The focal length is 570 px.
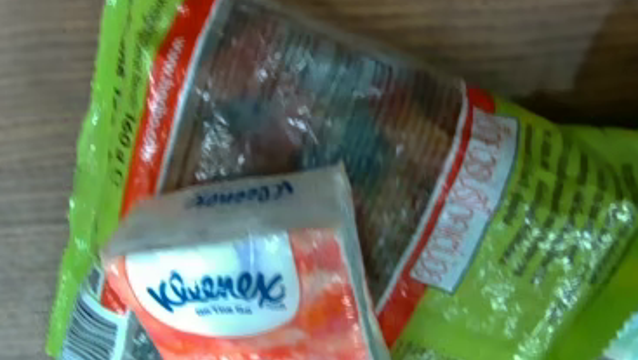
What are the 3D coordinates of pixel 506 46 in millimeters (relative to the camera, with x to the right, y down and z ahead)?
(52, -37, 164)

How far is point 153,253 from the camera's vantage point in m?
0.12

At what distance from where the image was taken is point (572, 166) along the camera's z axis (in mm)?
146

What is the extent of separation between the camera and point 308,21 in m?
0.15

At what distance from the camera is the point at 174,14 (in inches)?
5.22

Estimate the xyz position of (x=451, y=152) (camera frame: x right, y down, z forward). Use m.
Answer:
(0.033, -0.007, 0.145)

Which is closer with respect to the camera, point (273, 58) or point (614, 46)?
point (273, 58)

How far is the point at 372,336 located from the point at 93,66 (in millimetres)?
104

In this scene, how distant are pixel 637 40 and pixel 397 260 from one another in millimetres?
94

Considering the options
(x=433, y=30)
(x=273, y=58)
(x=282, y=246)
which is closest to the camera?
(x=282, y=246)

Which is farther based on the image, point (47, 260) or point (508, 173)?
point (47, 260)

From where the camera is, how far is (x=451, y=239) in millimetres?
148

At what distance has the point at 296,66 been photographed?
139 millimetres

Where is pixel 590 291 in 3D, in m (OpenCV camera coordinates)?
(0.071, 0.029, 0.151)

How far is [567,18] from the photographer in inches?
6.42

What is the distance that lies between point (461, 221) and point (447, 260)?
0.01 m

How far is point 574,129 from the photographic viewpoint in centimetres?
15.5

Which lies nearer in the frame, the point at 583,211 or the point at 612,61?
the point at 583,211

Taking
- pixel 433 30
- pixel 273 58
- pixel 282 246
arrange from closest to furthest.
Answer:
pixel 282 246, pixel 273 58, pixel 433 30

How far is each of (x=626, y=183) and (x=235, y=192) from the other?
0.318 feet

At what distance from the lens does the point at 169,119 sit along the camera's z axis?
5.28 inches

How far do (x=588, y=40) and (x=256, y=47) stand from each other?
9.6 cm

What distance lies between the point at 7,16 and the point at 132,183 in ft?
0.19
